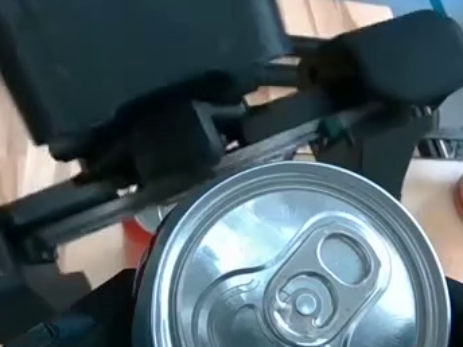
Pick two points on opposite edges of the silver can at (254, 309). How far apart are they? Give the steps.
True size ≈ 5.6 cm
Edge pixels: (137, 305), (448, 318)
Size in the image = √((448 - 137)² + (318 - 305)²) = 311 px
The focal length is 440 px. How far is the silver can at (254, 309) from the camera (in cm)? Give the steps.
Depth = focal length × true size / size in the image = 440 × 5.6 / 311 = 7.9 cm
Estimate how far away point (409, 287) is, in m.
0.081
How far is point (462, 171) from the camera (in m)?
0.344
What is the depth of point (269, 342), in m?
0.075
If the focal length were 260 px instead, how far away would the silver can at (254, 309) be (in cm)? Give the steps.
Depth = focal length × true size / size in the image = 260 × 5.6 / 311 = 4.7 cm
